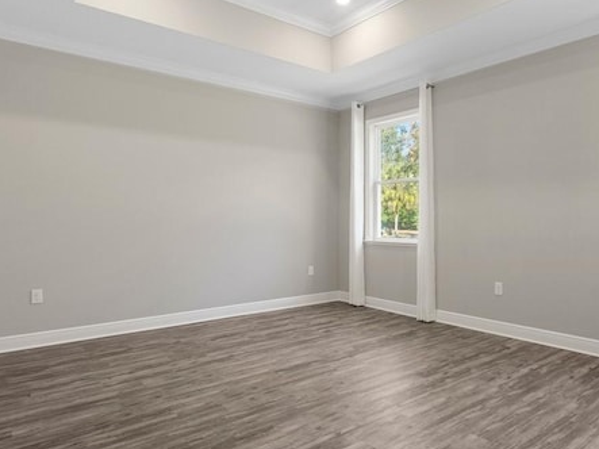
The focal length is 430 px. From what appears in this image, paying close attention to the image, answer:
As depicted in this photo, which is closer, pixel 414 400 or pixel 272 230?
pixel 414 400

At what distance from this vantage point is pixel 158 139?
15.4ft

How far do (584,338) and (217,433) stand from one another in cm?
309

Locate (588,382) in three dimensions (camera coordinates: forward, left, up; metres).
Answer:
(2.86, -2.04, -1.11)

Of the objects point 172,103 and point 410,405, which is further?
point 172,103

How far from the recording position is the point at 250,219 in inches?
210

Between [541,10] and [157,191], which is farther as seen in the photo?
[157,191]

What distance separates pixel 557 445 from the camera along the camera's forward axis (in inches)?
82.1

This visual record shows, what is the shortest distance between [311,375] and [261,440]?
3.18 feet

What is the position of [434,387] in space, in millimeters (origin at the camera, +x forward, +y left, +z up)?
(2888, -929, -1114)

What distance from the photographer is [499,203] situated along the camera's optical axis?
13.7 ft

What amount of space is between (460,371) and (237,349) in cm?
190

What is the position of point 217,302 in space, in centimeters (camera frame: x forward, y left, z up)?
(510, 93, -89)

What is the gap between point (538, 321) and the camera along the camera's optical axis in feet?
12.6

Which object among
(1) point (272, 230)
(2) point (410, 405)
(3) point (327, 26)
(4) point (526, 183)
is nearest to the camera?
(2) point (410, 405)

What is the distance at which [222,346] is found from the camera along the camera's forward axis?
3995mm

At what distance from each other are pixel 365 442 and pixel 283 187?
12.5 feet

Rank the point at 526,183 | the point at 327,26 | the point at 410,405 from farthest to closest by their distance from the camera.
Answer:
the point at 327,26, the point at 526,183, the point at 410,405

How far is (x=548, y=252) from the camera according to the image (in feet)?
12.4

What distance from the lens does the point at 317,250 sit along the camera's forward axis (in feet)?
19.4

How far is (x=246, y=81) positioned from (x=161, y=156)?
138cm

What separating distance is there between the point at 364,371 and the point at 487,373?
91 centimetres

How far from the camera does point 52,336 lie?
4.15 metres
